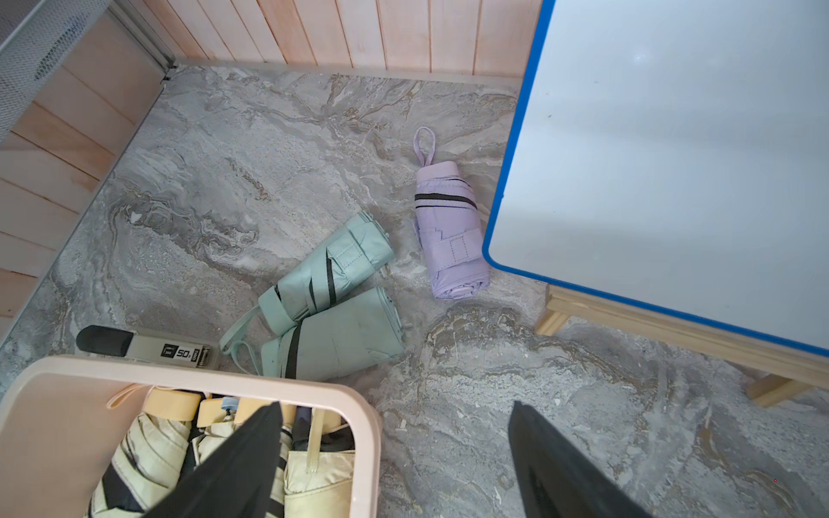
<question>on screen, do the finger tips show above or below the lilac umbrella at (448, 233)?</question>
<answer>below</answer>
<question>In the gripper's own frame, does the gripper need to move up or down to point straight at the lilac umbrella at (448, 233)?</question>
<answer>down</answer>
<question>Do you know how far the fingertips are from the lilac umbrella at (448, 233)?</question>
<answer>approximately 0.248 m</answer>
